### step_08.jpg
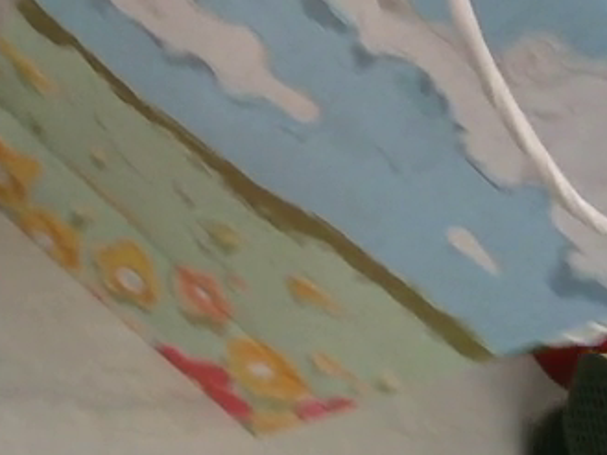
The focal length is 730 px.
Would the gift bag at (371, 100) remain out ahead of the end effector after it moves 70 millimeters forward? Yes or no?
yes
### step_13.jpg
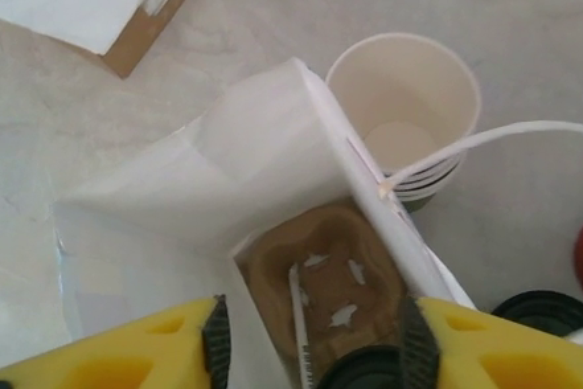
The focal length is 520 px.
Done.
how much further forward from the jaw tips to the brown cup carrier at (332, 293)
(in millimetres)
255
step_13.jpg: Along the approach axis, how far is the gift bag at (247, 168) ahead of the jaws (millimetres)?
161
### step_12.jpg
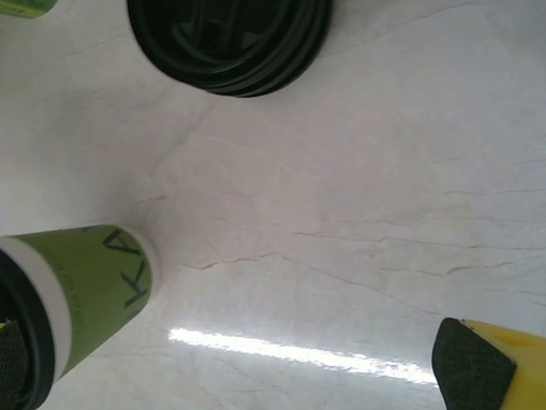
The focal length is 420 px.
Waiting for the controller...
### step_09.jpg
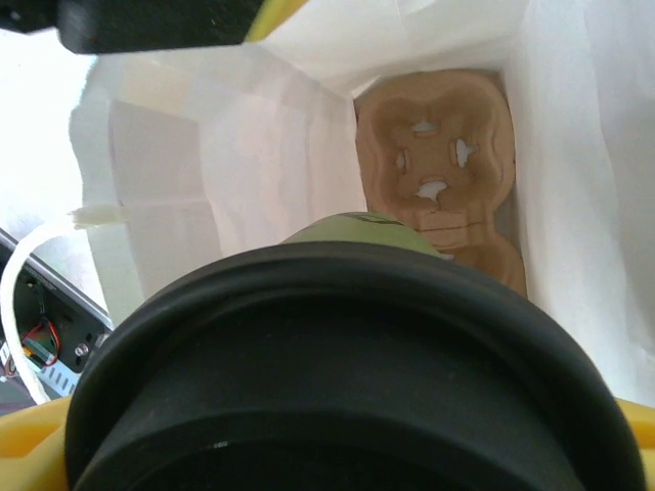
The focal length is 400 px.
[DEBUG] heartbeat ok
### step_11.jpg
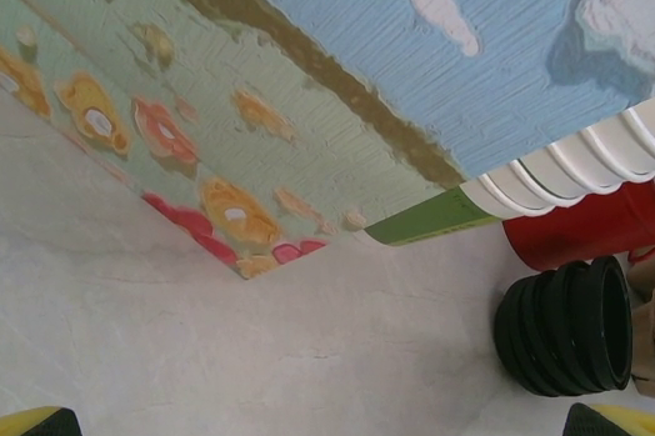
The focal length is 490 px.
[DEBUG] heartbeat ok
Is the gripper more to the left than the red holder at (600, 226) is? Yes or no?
yes
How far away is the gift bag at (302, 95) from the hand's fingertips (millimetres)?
95
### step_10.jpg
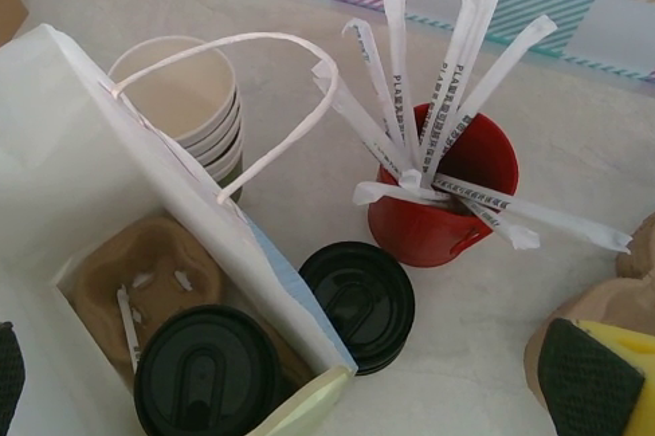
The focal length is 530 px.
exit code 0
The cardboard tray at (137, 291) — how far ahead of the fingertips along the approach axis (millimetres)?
287
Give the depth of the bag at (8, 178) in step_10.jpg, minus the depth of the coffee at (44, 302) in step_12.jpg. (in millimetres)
110
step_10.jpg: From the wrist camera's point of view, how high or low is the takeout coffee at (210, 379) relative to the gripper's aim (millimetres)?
down: 181
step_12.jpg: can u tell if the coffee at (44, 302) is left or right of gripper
left
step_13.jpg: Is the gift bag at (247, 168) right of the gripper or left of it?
left
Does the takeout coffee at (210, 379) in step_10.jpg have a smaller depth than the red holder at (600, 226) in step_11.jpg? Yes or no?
yes
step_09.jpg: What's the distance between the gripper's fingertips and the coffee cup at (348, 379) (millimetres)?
53
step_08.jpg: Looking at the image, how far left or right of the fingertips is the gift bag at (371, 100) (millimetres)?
right: 45
